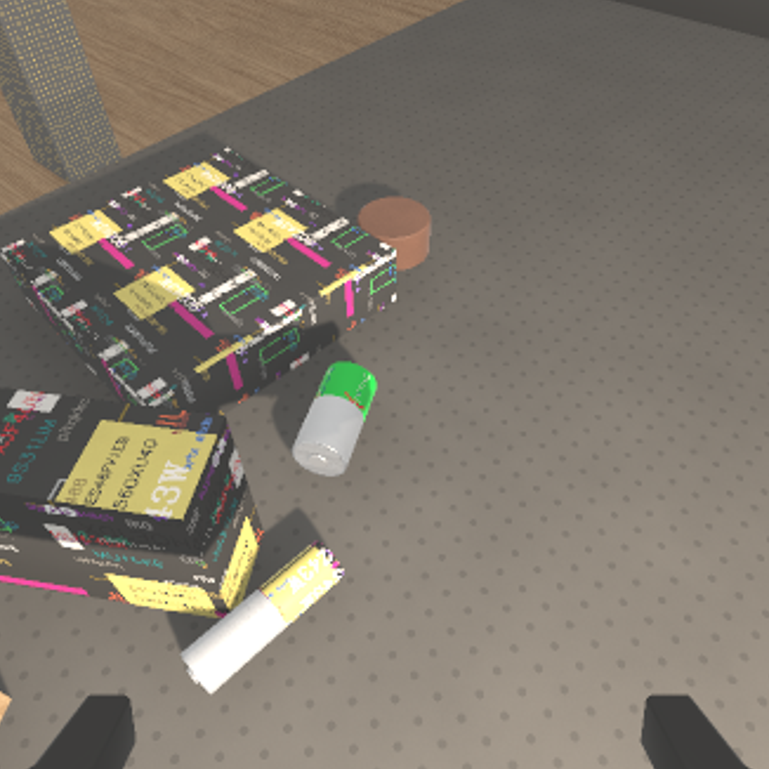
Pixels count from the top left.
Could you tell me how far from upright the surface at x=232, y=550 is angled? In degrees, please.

0

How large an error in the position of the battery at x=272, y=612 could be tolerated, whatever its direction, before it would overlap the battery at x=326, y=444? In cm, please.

3.7

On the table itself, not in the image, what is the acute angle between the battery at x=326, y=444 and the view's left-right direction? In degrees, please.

75

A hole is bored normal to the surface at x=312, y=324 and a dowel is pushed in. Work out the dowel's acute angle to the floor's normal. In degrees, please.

90

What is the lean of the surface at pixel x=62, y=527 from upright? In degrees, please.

0

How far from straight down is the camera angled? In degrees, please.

41

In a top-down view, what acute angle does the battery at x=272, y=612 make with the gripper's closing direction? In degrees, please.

44

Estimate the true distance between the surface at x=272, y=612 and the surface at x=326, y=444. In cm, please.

7.3

